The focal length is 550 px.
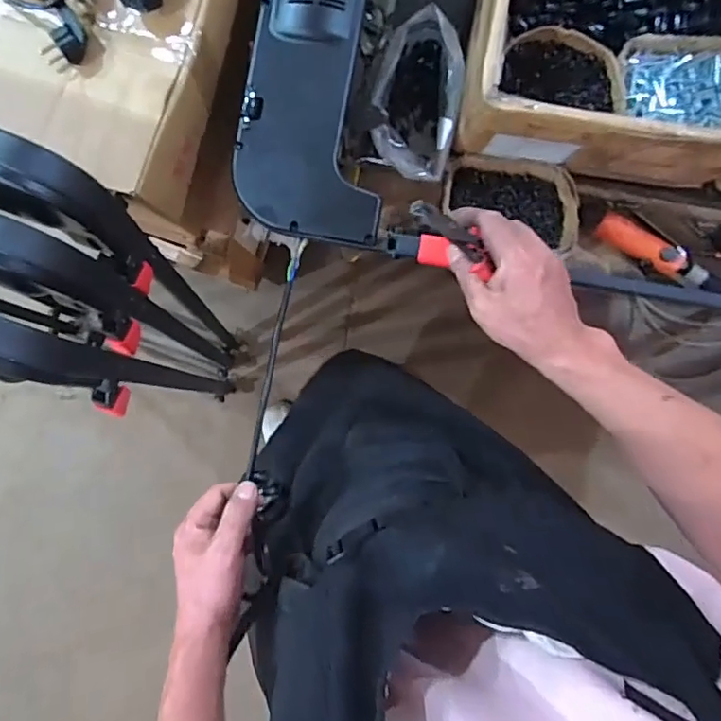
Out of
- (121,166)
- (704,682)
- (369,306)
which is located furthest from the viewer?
(369,306)

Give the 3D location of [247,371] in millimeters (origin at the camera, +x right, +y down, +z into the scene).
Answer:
(-312, 16, 1471)

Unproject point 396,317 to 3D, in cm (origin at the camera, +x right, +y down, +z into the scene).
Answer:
(8.2, -12.9, 148.6)

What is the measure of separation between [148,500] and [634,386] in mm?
1566

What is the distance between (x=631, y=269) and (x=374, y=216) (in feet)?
1.473

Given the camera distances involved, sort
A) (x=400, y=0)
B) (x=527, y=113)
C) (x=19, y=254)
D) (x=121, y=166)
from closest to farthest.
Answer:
(x=19, y=254) → (x=121, y=166) → (x=527, y=113) → (x=400, y=0)

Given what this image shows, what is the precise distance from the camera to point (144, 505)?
68.03 inches

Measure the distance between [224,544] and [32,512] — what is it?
4.776ft

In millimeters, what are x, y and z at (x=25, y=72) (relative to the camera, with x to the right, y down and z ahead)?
(-364, -312, 509)

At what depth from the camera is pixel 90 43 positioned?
514 millimetres

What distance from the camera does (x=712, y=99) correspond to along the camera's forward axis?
73.1 centimetres

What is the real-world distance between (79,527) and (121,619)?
0.297 metres

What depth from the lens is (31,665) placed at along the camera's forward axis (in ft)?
5.548

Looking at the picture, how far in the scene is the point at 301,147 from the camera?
56.6 cm

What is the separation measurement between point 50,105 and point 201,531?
469 mm

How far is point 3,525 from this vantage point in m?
1.628

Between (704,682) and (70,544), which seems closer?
(704,682)

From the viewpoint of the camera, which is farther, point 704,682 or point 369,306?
point 369,306

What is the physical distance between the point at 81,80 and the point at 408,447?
0.519 meters

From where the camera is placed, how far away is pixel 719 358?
1.503 meters

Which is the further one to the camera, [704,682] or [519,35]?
[519,35]

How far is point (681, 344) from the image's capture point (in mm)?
1541

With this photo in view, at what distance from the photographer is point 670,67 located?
2.434 feet
